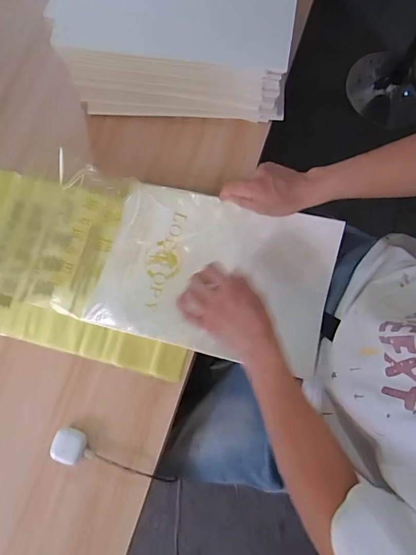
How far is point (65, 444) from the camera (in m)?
0.58
